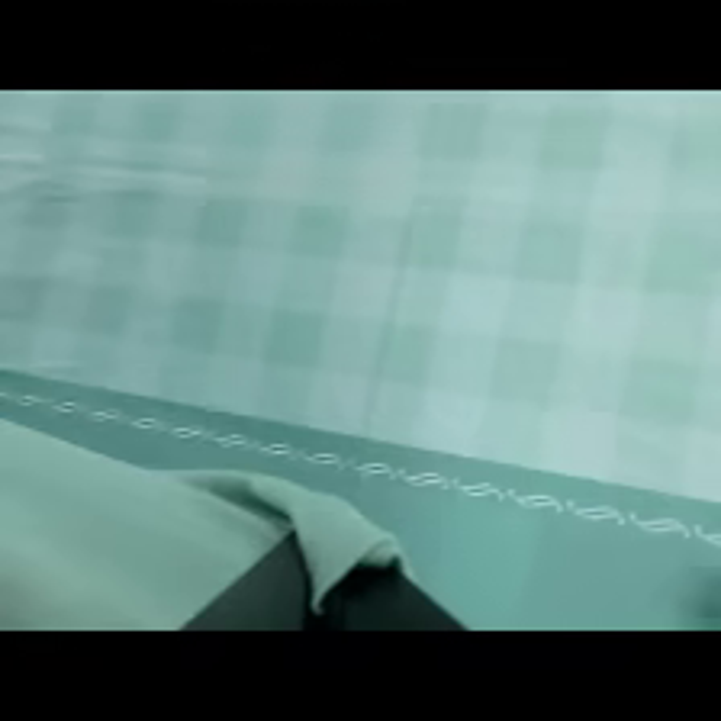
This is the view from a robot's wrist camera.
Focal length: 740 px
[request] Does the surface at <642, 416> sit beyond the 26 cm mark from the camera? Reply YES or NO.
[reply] YES
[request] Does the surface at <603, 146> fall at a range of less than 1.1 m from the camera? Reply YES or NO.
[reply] YES
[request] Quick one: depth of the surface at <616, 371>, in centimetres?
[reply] The camera is 46.1 cm from the surface at <616, 371>.
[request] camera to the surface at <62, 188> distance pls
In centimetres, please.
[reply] That's 60.4 cm.
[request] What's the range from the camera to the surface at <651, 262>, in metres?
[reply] Close to 0.465 m.
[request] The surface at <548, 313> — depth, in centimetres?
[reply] It's 47.9 cm away.
